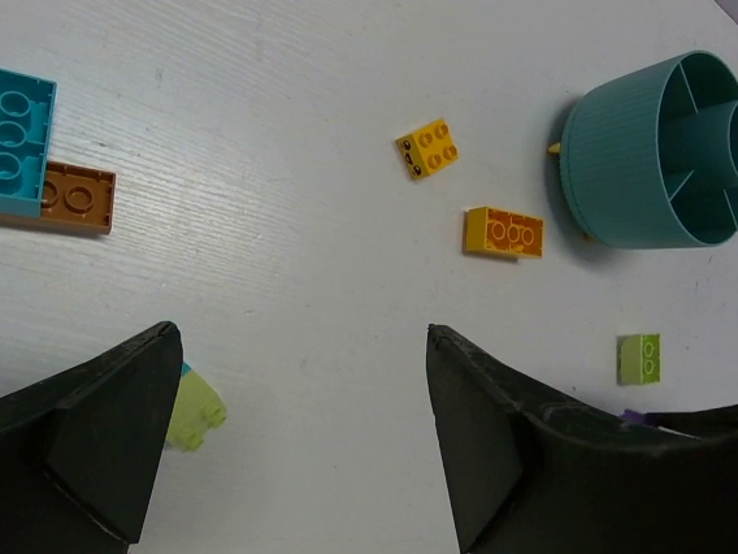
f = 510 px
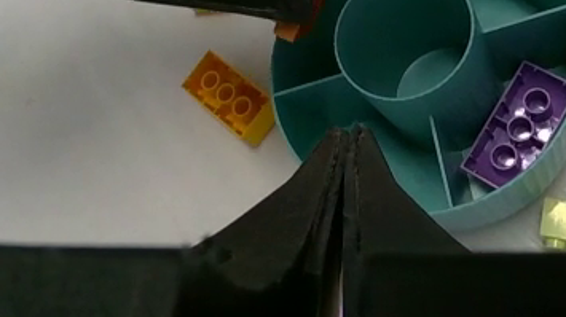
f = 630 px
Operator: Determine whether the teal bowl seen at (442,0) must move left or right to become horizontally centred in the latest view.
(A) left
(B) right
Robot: (A) left
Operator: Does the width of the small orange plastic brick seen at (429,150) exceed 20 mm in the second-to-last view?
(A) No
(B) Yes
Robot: (B) Yes
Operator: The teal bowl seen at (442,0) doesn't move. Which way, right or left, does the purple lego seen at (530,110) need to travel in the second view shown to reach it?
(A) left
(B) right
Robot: (A) left
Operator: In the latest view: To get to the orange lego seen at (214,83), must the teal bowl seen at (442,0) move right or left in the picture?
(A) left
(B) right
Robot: (A) left
